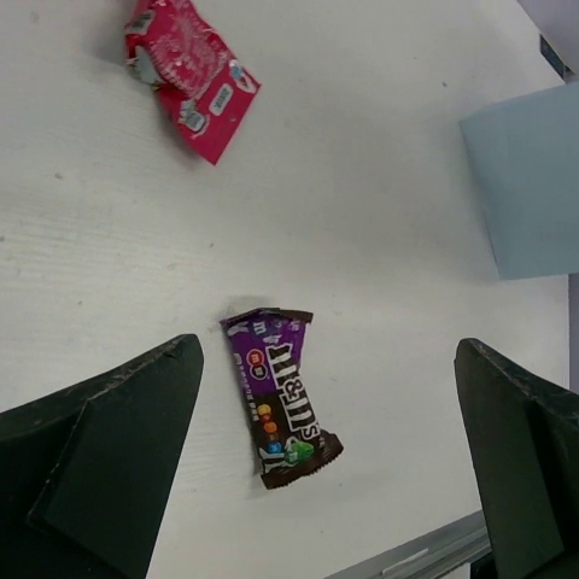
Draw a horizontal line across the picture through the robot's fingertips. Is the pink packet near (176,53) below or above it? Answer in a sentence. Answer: In the picture, the pink packet near (176,53) is above the robot's fingertips.
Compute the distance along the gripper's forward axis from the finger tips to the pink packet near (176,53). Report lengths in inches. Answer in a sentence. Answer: The gripper's remaining advance to be level with the pink packet near (176,53) is 7.7 in.
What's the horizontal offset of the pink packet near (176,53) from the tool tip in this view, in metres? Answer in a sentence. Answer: The left/right displacement of the pink packet near (176,53) relative to the tool tip is 0.092 m left.
